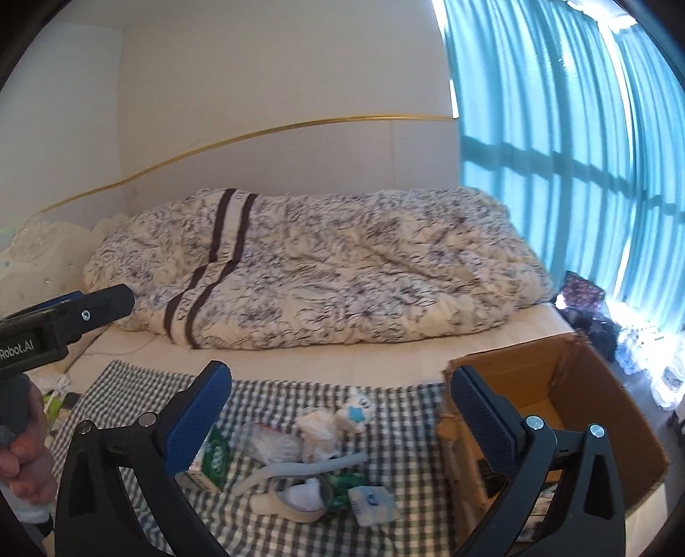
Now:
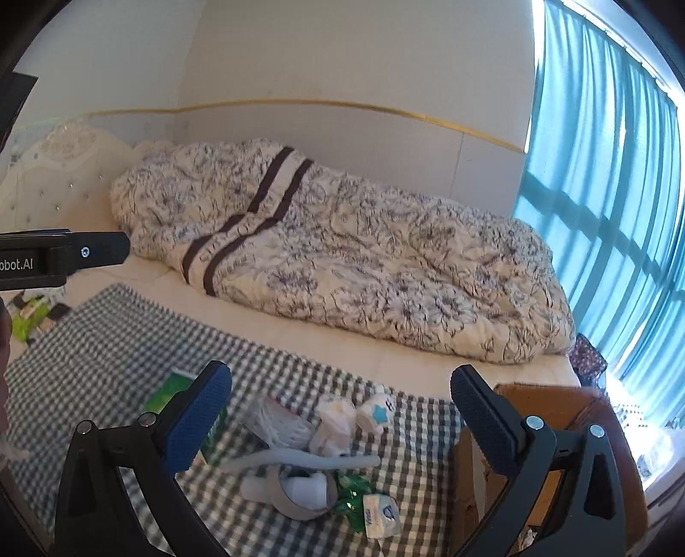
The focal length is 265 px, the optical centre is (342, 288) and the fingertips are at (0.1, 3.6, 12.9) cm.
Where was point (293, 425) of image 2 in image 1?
[282, 442]
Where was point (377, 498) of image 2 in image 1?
[359, 488]
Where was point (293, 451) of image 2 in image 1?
[287, 464]
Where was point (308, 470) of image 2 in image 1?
[303, 477]
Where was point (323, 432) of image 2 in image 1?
[310, 442]
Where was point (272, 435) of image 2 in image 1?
[267, 455]
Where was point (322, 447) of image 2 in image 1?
[311, 455]
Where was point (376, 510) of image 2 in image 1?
[362, 499]
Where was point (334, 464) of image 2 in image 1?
[322, 467]
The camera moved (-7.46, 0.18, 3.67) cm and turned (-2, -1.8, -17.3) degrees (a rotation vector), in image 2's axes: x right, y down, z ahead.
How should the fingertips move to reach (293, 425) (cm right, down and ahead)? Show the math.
Same point in image 1: (282, 442)
Lens distortion: too large to triangulate
Depth by eye ≈ 30.3 cm
Right of the camera ≈ -6.3 cm
Down from the camera ≈ 17.5 cm
From the fingertips = (right, down, depth) - fingertips = (-6.3, 17.5, 30.3) - (0.1, 3.6, 12.9) = (-6.4, 13.9, 17.4) cm
Would closing now pinch that exact spot? no
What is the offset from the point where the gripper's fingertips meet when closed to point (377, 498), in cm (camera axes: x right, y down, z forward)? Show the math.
Same point in image 1: (359, 488)
Lens distortion: too large to triangulate
Depth by eye ≈ 20.2 cm
Right of the camera ≈ 3.5 cm
Down from the camera ≈ 21.0 cm
From the fingertips = (right, down, depth) - fingertips = (3.5, 21.0, 20.2) - (0.1, 3.6, 12.9) = (3.4, 17.4, 7.3) cm
Would closing now pinch that exact spot? no
